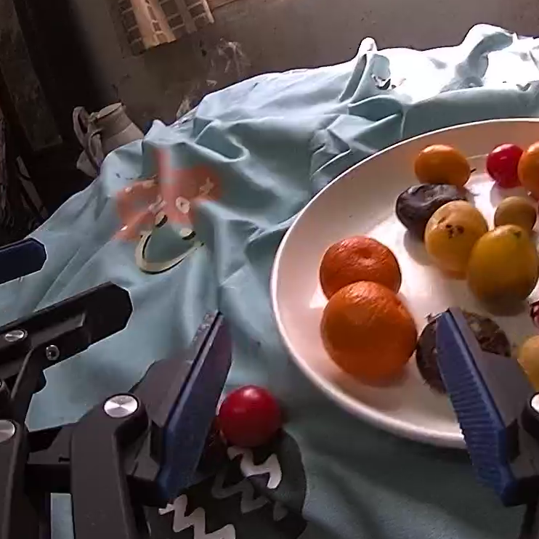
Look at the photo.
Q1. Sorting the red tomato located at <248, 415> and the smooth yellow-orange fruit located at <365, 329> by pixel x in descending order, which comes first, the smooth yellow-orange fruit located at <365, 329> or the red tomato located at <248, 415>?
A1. the smooth yellow-orange fruit

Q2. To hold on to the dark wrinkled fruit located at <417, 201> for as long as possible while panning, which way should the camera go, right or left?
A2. right

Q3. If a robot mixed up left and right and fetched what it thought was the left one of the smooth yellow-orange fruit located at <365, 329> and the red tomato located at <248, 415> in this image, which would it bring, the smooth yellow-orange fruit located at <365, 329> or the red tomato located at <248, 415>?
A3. the smooth yellow-orange fruit

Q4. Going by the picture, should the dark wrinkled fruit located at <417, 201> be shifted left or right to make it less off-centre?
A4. left

